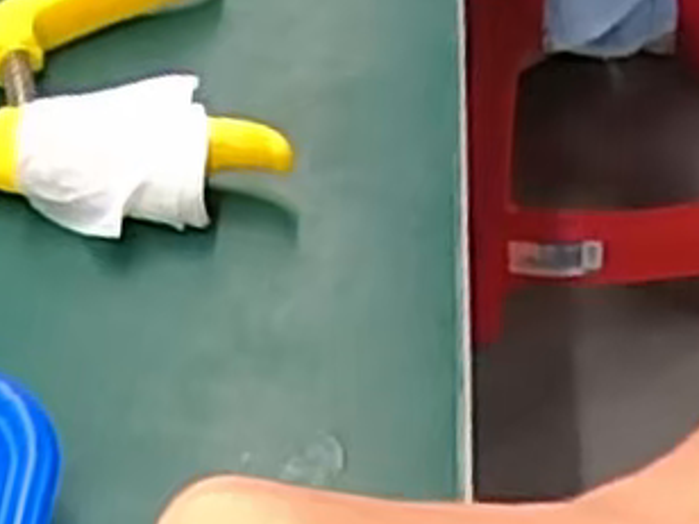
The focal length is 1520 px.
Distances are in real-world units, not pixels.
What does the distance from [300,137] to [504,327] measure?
78.3 centimetres

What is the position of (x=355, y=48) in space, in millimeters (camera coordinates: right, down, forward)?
(2, -66, 474)

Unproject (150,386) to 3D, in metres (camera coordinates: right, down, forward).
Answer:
(-0.050, 0.032, 0.383)

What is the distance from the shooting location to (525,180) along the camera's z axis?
1509 millimetres

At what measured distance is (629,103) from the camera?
4.834ft

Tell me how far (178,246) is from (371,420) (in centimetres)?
7.8

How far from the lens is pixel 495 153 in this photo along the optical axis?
47.74 inches

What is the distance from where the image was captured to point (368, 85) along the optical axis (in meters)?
0.47

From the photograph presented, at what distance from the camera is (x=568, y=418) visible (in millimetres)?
1217

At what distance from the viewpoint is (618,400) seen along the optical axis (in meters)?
1.23

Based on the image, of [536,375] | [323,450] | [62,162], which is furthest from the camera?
[536,375]

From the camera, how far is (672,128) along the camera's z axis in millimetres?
1521

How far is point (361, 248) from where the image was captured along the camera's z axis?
417mm

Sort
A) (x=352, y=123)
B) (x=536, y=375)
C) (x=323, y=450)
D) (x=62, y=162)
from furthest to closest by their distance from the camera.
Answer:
(x=536, y=375)
(x=352, y=123)
(x=62, y=162)
(x=323, y=450)

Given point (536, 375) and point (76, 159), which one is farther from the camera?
point (536, 375)

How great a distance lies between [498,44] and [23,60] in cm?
74.0

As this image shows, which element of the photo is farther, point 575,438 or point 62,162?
point 575,438

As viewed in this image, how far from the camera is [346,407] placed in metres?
0.38

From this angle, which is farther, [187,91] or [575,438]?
[575,438]

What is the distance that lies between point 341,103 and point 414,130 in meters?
0.03

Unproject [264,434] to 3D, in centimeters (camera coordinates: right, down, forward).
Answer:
(-2.1, 4.3, 37.4)

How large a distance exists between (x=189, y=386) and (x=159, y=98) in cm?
9.1
